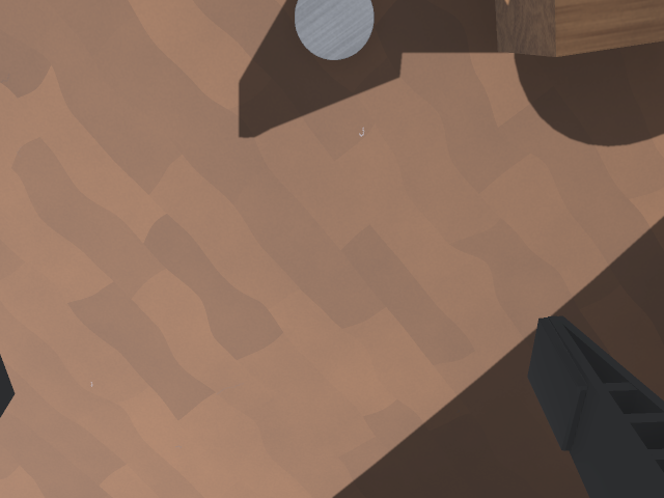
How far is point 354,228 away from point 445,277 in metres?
0.035

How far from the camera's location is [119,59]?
178mm

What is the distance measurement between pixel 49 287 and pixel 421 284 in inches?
5.01

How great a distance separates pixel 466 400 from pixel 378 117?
10.7cm

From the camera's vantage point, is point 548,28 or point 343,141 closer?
point 548,28

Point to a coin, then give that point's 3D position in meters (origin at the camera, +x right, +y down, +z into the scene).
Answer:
(334, 26), at (0.001, -0.064, 0.171)

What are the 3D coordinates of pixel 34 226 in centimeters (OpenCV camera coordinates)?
(-9.8, -0.7, 19.6)

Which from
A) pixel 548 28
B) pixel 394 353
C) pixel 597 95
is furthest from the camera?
pixel 394 353

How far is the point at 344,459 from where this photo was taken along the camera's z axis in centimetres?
22.5

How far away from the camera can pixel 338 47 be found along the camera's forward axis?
6.82 inches

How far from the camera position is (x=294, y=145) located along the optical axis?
18.5cm

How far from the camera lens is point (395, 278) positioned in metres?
0.199

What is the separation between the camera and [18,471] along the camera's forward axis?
230 millimetres

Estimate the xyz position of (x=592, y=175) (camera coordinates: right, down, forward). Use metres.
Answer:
(0.082, -0.023, 0.186)

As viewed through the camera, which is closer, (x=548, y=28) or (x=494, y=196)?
(x=548, y=28)

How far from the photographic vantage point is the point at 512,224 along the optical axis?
0.192 m

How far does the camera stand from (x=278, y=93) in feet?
0.591

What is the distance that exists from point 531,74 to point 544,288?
70 millimetres
